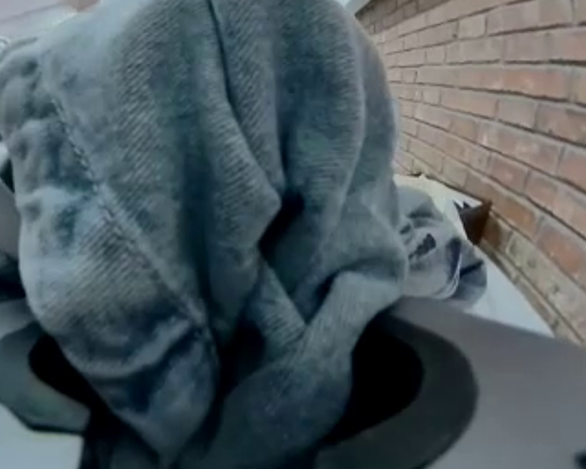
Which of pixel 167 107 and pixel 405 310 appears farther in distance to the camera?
pixel 405 310

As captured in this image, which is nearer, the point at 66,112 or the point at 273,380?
the point at 66,112

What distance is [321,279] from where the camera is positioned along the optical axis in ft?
0.315

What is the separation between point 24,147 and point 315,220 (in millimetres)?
96

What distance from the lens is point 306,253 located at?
3.63 inches

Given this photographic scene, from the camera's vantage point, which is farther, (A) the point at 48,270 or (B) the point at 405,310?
(B) the point at 405,310

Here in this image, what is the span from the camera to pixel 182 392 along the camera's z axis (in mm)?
84

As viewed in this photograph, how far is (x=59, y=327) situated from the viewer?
0.209ft

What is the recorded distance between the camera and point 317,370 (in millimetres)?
91

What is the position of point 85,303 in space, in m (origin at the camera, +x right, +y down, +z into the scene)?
(-0.054, 0.022, 0.064)

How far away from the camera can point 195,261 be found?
0.274ft

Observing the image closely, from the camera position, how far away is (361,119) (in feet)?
0.276

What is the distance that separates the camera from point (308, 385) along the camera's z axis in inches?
3.62

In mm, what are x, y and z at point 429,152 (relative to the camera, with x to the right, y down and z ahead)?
(430, -229, 822)

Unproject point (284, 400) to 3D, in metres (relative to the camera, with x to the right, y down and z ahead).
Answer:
(-0.001, 0.055, 0.092)

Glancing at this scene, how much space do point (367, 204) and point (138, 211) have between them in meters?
0.074

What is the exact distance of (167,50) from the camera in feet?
0.188

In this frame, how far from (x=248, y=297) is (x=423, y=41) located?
0.997 metres

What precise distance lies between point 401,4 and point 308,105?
115.2 cm

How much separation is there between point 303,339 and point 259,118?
0.225 feet

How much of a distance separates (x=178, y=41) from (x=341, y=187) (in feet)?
0.216
